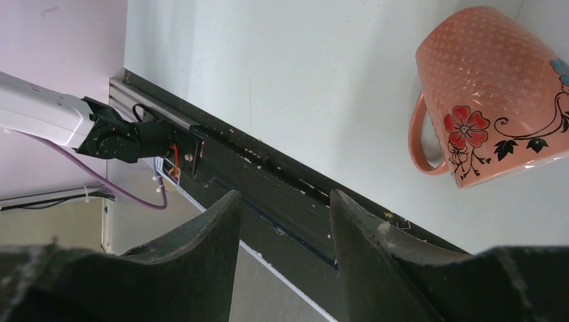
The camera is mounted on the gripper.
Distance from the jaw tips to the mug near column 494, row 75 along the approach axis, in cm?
~5.6 centimeters
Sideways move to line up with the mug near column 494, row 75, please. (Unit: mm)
115 millimeters right
